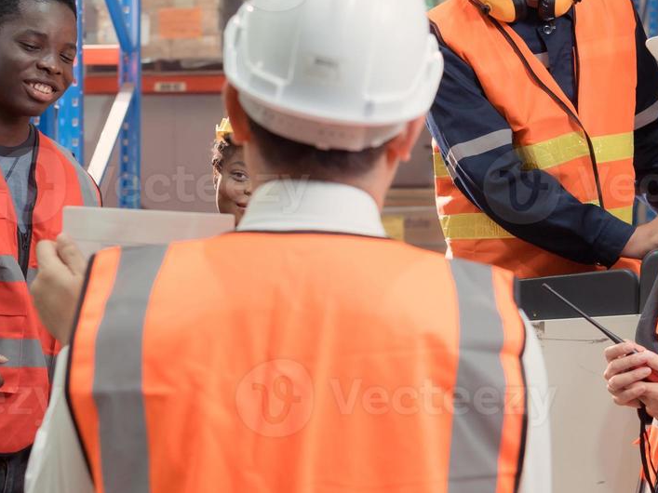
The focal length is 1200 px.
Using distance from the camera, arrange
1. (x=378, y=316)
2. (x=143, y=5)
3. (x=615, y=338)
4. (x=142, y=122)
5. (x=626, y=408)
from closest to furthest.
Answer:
(x=378, y=316) → (x=615, y=338) → (x=626, y=408) → (x=143, y=5) → (x=142, y=122)

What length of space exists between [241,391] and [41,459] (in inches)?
10.5

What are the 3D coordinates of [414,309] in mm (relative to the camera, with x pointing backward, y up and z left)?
(-1303, -68, -93)

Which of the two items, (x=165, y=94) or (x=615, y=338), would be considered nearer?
(x=615, y=338)

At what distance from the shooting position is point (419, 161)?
8.86 m

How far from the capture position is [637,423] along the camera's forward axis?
285 centimetres

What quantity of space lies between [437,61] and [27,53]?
4.85ft

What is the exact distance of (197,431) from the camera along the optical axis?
51.5 inches

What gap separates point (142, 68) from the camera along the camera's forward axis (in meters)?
7.72

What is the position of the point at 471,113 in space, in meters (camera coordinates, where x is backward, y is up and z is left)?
(-3.13, 0.35, -0.37)

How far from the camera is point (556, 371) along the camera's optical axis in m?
2.93

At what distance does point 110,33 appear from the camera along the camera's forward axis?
7944mm

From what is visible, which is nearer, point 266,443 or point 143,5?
point 266,443

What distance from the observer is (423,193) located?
7.62 meters

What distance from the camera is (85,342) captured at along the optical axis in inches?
51.5

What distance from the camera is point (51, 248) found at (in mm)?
1662

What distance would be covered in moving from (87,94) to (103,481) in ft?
24.9

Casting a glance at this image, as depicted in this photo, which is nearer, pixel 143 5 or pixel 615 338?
pixel 615 338

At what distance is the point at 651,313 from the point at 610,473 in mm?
616

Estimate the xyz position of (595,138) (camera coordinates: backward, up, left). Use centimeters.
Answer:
(-323, 29, -72)

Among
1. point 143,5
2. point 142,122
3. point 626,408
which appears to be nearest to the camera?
point 626,408

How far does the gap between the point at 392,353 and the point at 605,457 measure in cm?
176

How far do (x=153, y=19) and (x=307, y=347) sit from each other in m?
6.62
